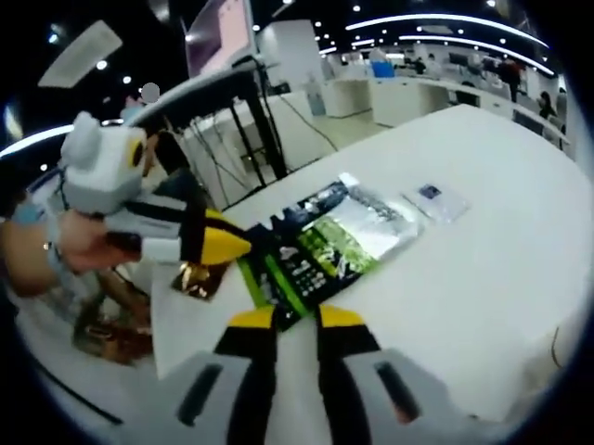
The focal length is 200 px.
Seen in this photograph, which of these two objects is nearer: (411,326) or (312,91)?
(411,326)

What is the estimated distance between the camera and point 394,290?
122 millimetres

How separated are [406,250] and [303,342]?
0.355 ft

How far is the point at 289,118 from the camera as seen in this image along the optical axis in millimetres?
1606

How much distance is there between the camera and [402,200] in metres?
0.186

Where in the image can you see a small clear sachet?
(432,197)

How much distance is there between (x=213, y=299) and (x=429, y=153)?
1.142 feet

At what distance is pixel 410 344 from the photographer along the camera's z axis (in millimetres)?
90

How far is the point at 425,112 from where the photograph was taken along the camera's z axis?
5.644 feet

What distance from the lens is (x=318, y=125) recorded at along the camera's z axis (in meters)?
2.846

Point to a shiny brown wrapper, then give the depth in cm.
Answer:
(200, 276), 17.1 cm

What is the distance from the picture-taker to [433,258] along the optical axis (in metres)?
0.128

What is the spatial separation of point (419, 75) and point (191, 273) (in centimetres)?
423.8

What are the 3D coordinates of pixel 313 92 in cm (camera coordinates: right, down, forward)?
(29.4, -238.0, 301.9)

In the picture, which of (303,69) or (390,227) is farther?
(303,69)

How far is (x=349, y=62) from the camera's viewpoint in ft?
10.672

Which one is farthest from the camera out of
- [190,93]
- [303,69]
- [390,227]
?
[303,69]

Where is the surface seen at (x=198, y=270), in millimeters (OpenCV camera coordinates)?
(-102, 51, 177)

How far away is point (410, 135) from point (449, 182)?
16.9cm
